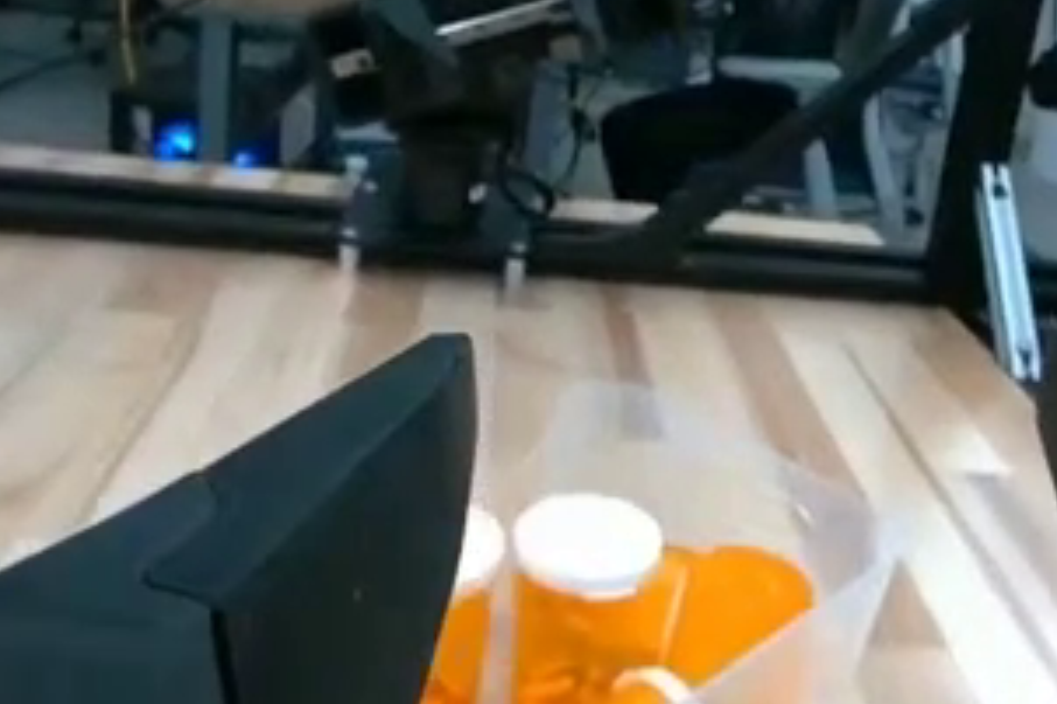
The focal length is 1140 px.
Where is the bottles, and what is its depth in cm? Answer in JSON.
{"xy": [582, 562], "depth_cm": 34.8}
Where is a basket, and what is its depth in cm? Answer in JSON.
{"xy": [841, 544], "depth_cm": 38.2}
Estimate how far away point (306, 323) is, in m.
0.66
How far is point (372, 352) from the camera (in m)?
0.64
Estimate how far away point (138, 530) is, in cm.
6.8
